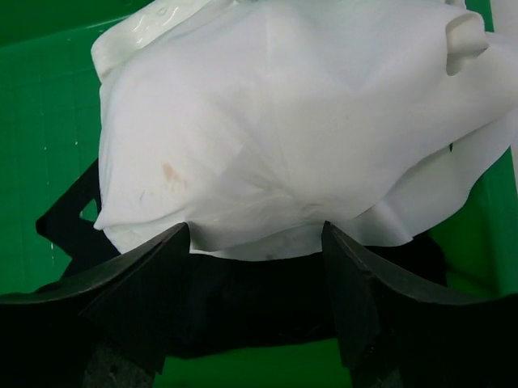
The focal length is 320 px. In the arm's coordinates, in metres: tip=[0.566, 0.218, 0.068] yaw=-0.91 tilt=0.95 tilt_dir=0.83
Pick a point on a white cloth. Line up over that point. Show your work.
White cloth: at (270, 119)
Going straight down, the gripper lands at: (254, 231)
Gap right in the image: about 0.014 m
Gap up in the image: about 0.046 m
Image right, in the arm's axes = (cos(yaw), sin(yaw)) = (cos(-0.91), sin(-0.91)) = (0.614, -0.790)
Image up, in the arm's axes = (-sin(yaw), cos(yaw)) = (0.790, 0.614)
Move = gap right * image right + gap up * image up = 0.014 * (0.614, -0.790) + 0.046 * (0.790, 0.614) = (0.045, 0.017) m
Target = tip + move = (0.566, 0.218) + (0.045, 0.017) = (0.611, 0.235) m
Distance to move = sqrt(0.045^2 + 0.017^2) = 0.048 m
Already lined up (within 0.02 m)? 0.048 >= 0.02, so no
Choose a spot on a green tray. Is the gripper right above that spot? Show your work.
Green tray: at (49, 84)
Going straight down, the gripper lands at: (254, 231)
Gap right in the image: about -0.159 m
Gap up in the image: about 0.098 m
Image right, in the arm's axes = (cos(yaw), sin(yaw)) = (cos(-0.91), sin(-0.91)) = (0.614, -0.790)
Image up, in the arm's axes = (-sin(yaw), cos(yaw)) = (0.790, 0.614)
Move = gap right * image right + gap up * image up = -0.159 * (0.614, -0.790) + 0.098 * (0.790, 0.614) = (-0.020, 0.186) m
Target = tip + move = (0.566, 0.218) + (-0.020, 0.186) = (0.546, 0.404) m
Distance to move = sqrt((-0.020)^2 + 0.186^2) = 0.187 m
Lined up (within 0.02 m)? 0.187 >= 0.02, so no
